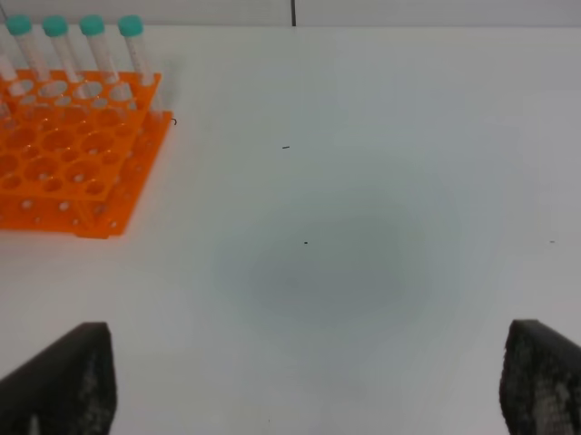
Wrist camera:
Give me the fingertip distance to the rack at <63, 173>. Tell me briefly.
The rack at <63, 173> sits 38.9 cm from the gripper's fingertips.

